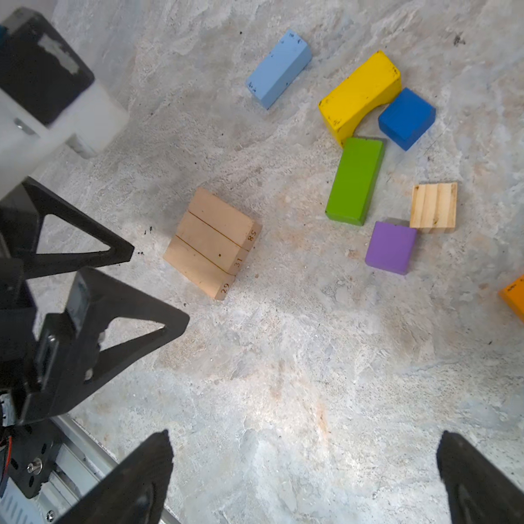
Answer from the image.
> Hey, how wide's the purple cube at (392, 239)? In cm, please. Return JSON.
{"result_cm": 2.9}
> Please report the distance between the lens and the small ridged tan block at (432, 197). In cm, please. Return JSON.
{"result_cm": 20.5}
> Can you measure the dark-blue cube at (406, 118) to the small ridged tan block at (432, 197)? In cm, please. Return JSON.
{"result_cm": 6.1}
